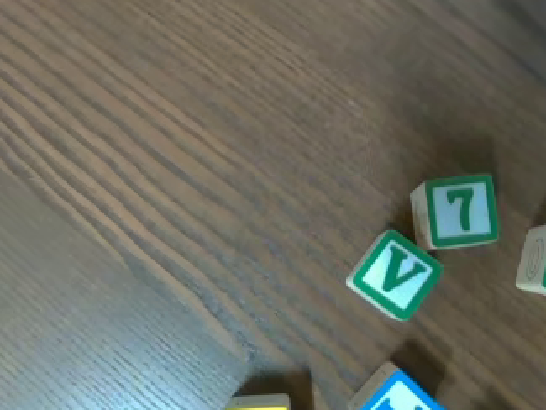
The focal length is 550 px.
**Question:** If every pixel's x were replaced by width minus x, which side would the block at (395, 274) land on, left or right?
**Answer:** left

**Question:** To tow the block at (395, 274) toward the nearer side edge of the picture, do you pull it left?
**Answer:** no

**Question:** Does the right half of the photo contain more or less of the green-lettered cube at (454, 205) than the left half?
**Answer:** more

